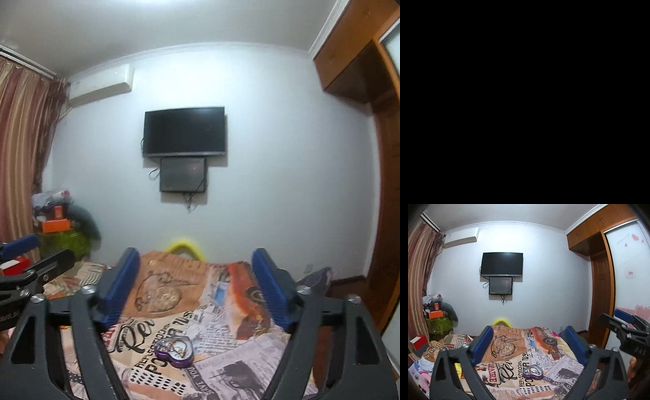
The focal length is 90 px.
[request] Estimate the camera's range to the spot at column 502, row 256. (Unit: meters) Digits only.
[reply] 1.42
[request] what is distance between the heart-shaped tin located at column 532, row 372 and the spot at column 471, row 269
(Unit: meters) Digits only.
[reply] 1.73
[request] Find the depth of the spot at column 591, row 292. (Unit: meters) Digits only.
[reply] 1.93
